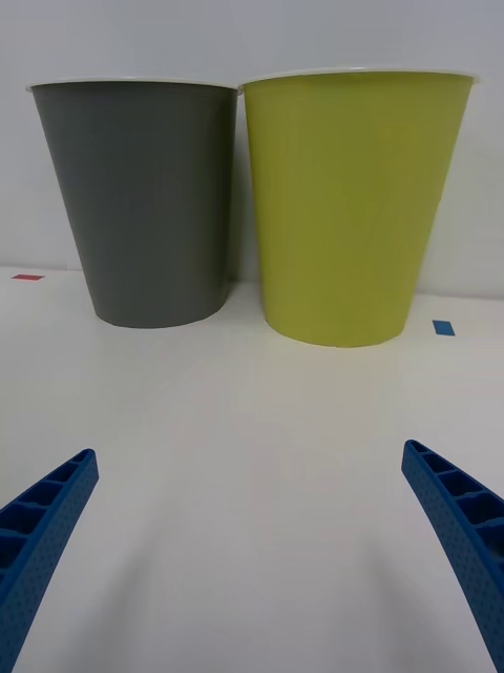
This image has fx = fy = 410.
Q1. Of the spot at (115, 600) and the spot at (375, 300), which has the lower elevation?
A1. the spot at (115, 600)

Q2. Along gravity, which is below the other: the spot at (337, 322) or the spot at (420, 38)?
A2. the spot at (337, 322)

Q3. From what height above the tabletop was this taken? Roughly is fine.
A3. 19 centimeters

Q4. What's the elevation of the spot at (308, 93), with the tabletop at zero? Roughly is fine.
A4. 22 centimeters

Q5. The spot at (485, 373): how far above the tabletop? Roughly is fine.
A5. 0 centimeters

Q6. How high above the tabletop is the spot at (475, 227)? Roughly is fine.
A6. 9 centimeters

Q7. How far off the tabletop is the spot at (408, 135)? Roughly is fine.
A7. 19 centimeters

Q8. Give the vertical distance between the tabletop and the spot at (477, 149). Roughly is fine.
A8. 17 centimeters

